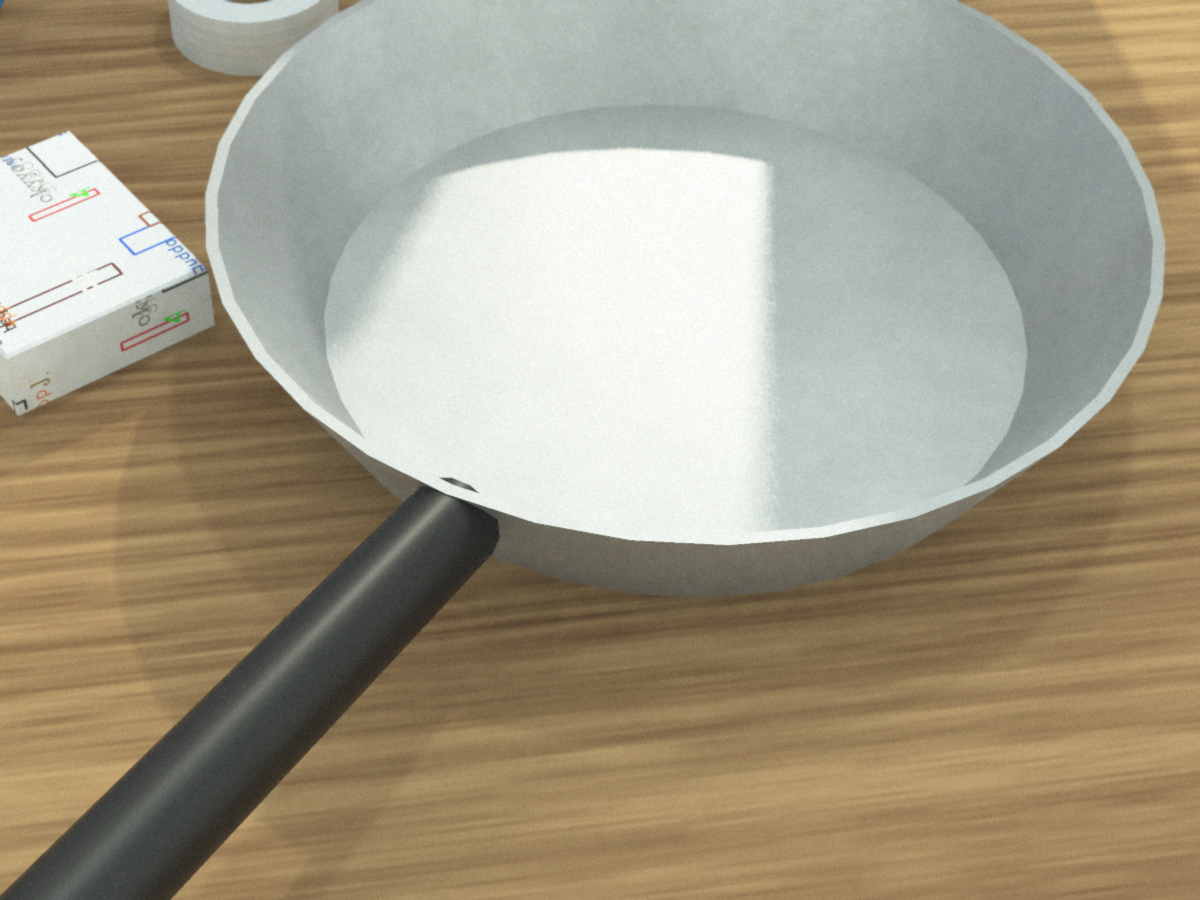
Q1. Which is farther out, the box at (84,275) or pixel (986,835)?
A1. the box at (84,275)

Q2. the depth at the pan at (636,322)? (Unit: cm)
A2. approximately 56.9 cm

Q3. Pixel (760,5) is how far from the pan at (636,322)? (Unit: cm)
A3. approximately 11.8 cm

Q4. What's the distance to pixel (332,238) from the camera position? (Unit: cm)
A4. approximately 58.2 cm

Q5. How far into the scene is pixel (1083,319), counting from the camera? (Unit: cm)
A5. approximately 54.6 cm

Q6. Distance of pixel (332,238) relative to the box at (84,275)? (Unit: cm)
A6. approximately 6.9 cm

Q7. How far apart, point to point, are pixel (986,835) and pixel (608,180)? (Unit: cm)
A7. approximately 23.2 cm

